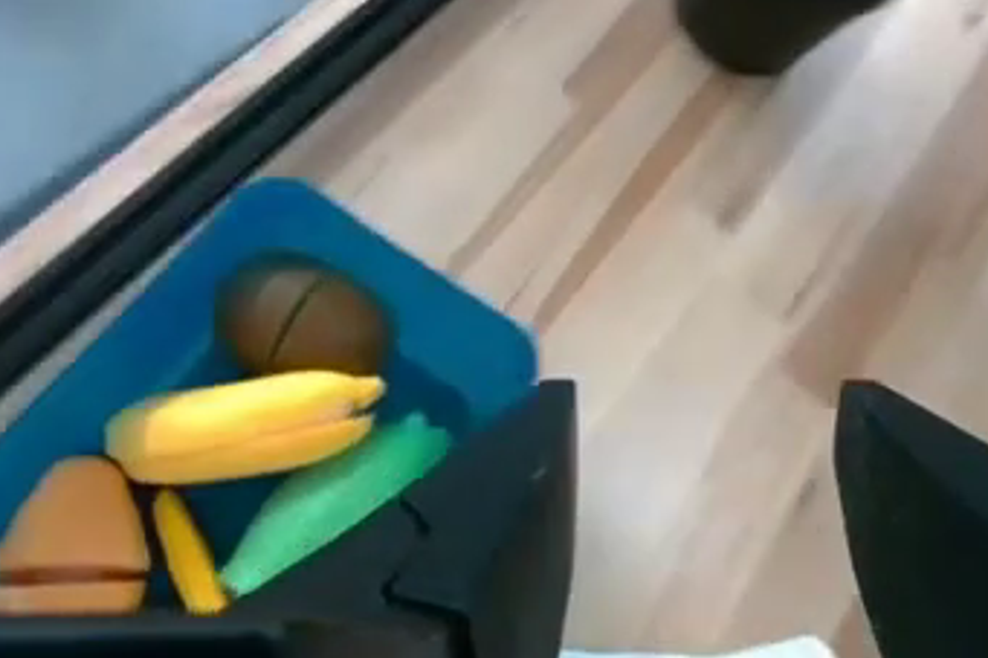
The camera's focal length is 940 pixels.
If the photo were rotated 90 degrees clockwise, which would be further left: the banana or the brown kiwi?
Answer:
The banana.
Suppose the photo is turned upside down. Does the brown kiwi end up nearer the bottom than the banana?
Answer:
Yes.
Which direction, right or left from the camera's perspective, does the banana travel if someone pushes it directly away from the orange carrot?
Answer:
Right.
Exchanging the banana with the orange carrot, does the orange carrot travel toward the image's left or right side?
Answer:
Right.
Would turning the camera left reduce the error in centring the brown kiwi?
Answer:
Yes.
